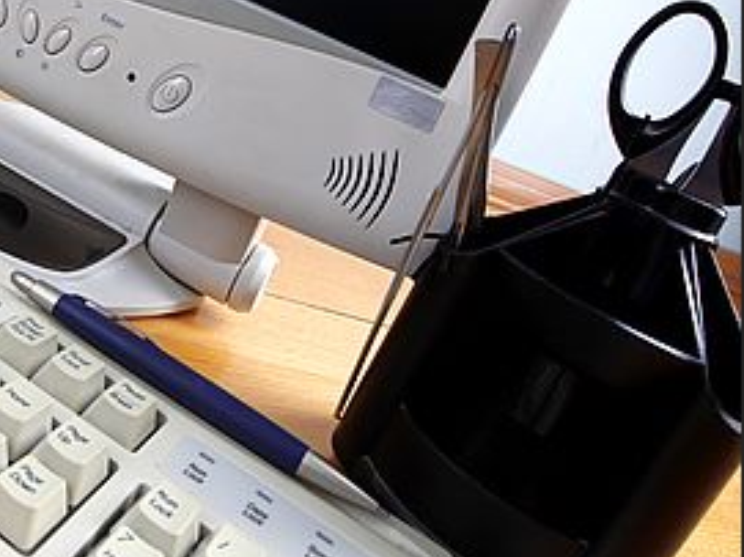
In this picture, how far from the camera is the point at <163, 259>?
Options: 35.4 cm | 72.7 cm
35.4 cm

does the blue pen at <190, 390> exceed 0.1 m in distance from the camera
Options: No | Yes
Yes

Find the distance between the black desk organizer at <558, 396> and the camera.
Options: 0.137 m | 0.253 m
0.253 m

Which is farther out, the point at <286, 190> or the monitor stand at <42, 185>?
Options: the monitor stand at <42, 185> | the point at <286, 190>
the monitor stand at <42, 185>

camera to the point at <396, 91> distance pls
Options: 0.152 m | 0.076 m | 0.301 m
0.301 m

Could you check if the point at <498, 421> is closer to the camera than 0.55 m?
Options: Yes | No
Yes

